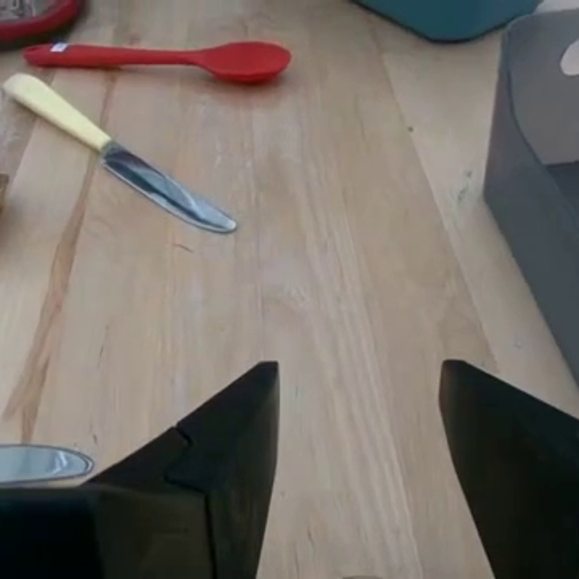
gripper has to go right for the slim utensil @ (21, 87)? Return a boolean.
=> False
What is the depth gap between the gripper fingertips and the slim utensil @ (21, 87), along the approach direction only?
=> The slim utensil @ (21, 87) is 27 cm ahead.
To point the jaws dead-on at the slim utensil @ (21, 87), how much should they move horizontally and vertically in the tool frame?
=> The gripper should go 20 cm to the left and 6 cm up.
